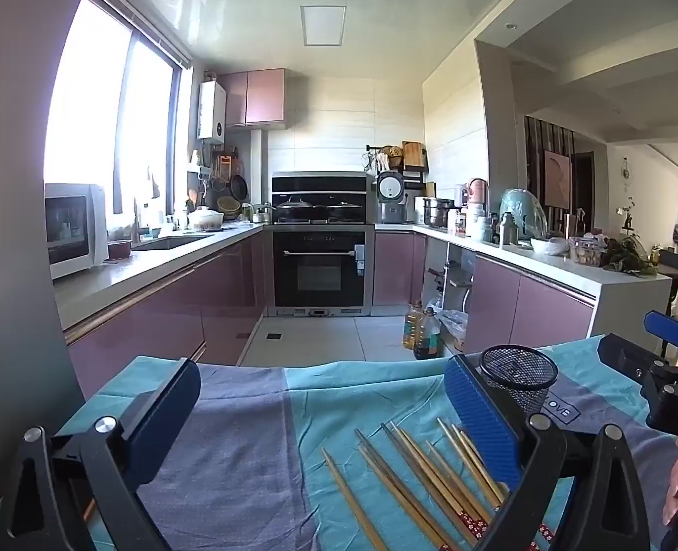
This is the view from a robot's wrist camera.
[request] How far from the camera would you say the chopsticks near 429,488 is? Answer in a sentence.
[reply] By my estimate, the chopsticks near 429,488 are 0.21m from the camera.
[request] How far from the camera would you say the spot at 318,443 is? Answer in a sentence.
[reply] By my estimate, the spot at 318,443 is 0.27m from the camera.
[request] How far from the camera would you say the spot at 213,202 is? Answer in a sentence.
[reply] By my estimate, the spot at 213,202 is 2.51m from the camera.
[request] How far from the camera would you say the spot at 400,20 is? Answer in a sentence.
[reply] By my estimate, the spot at 400,20 is 1.47m from the camera.
